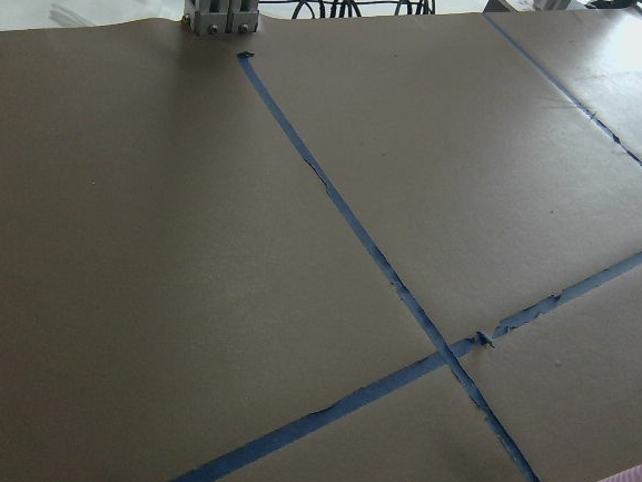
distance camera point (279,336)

about 33.1 centimeters

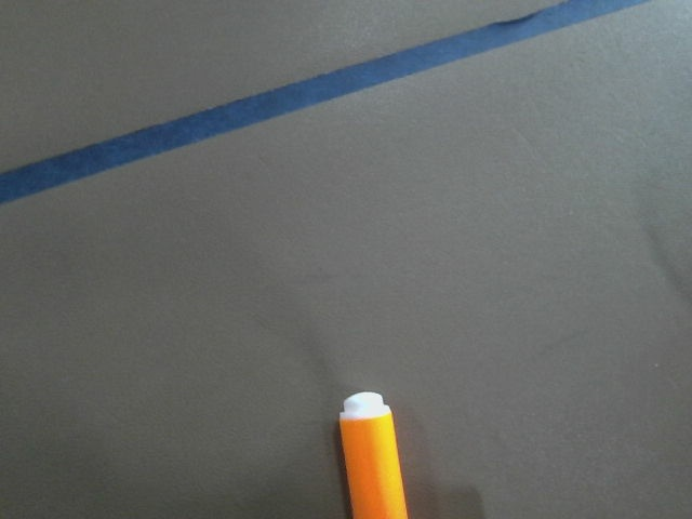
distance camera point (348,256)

about 17.1 centimeters

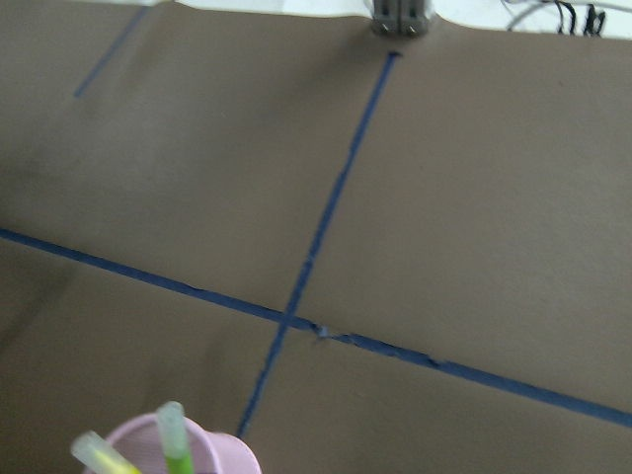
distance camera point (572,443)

about 32.2 centimeters

